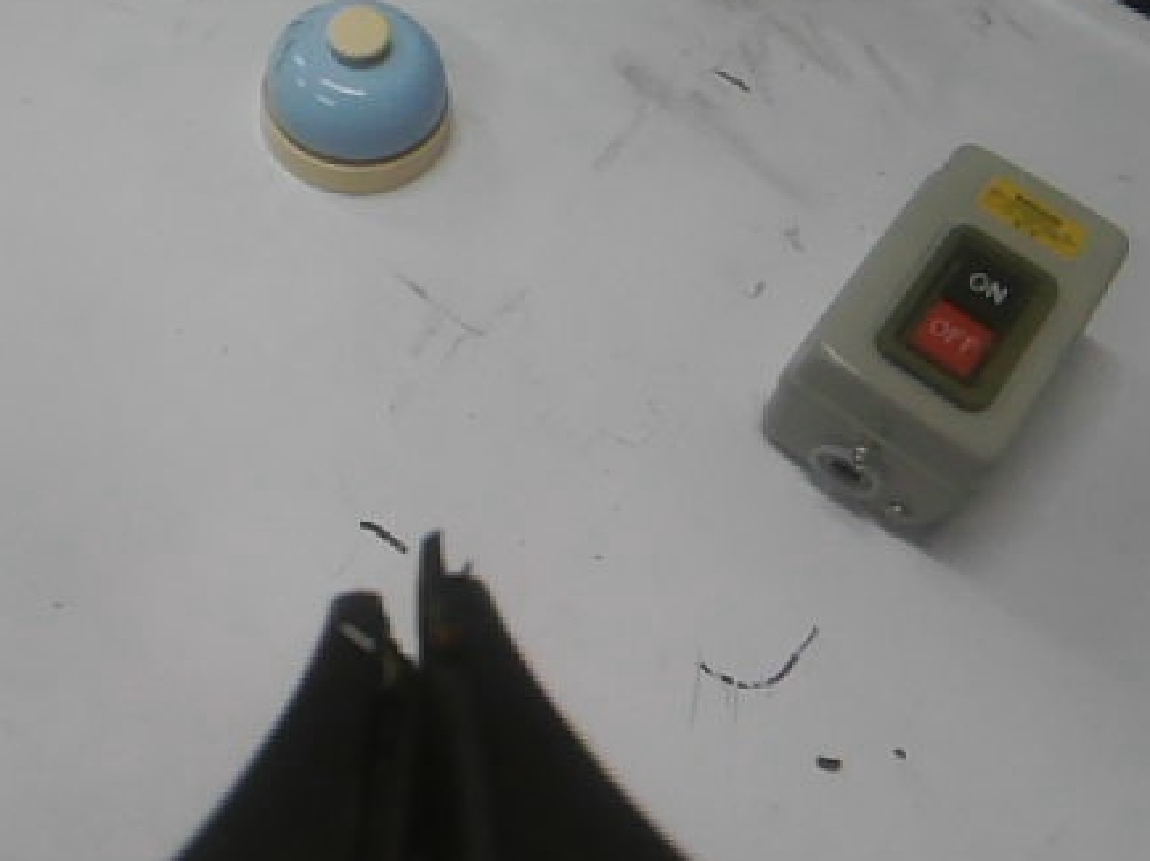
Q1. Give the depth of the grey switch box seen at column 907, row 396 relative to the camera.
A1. Approximately 33.9 centimeters.

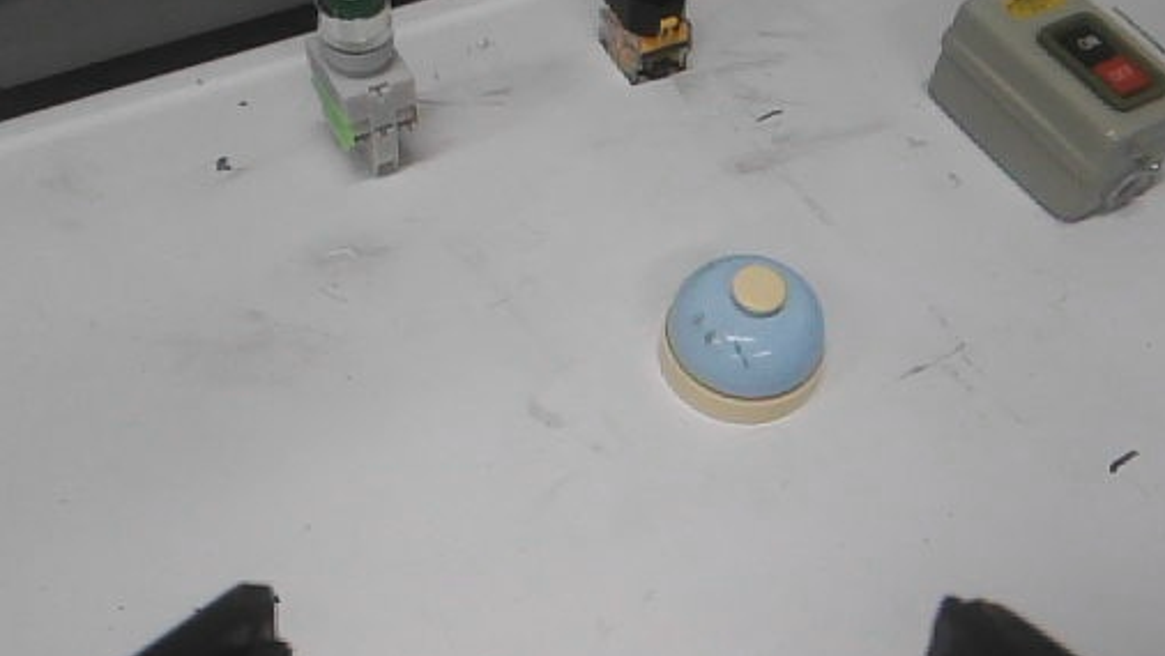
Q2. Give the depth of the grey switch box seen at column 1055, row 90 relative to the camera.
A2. Approximately 46.0 centimeters.

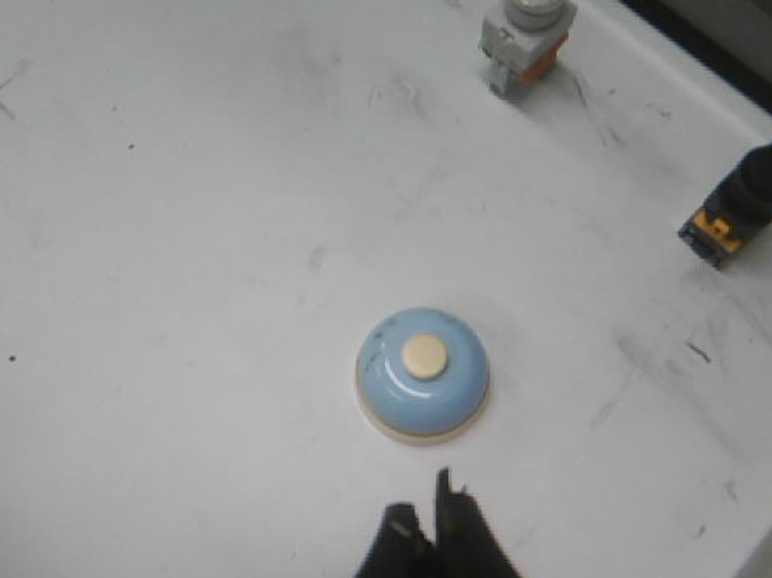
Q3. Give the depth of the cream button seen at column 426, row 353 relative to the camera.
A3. Approximately 31.6 centimeters.

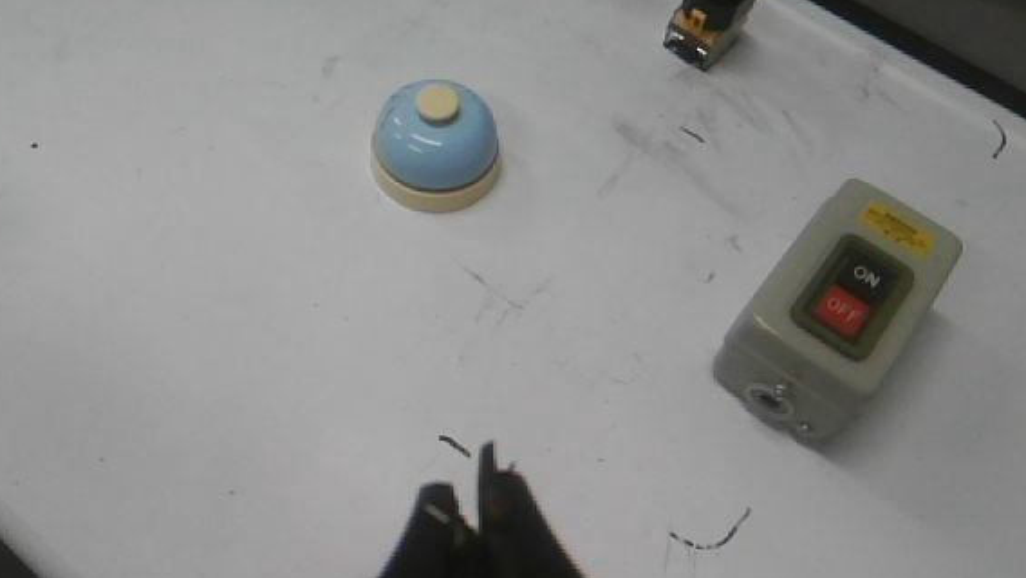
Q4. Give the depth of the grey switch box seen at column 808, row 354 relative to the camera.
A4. Approximately 33.9 centimeters.

